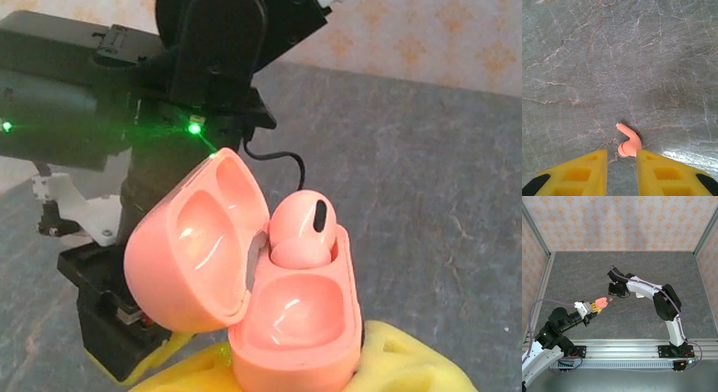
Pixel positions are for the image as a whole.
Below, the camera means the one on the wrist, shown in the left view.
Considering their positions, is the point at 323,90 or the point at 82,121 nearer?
the point at 82,121

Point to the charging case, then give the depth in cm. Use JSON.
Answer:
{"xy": [295, 368], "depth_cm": 6.7}

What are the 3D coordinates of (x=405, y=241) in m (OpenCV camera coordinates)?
(0.146, 0.046, 0.473)

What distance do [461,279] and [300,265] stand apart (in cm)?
37.6

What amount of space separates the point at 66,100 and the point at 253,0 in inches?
3.87

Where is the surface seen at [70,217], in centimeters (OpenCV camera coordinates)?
(-12.0, 1.3, 30.6)

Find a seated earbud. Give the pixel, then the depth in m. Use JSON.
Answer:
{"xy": [297, 233], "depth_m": 0.099}

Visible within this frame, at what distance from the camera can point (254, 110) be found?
0.231 metres

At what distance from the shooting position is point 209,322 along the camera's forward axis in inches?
2.75

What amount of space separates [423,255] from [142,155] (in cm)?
31.0

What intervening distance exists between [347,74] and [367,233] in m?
0.429

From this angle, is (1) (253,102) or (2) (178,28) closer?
(2) (178,28)

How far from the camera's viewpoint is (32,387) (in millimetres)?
400

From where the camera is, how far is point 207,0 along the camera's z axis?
183 millimetres

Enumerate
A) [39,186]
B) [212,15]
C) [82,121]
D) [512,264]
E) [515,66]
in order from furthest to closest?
[515,66] > [512,264] > [39,186] > [82,121] > [212,15]

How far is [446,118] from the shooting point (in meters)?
0.656

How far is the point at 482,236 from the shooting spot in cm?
46.1

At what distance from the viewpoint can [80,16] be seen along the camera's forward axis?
70.3cm

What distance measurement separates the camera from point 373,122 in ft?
2.216
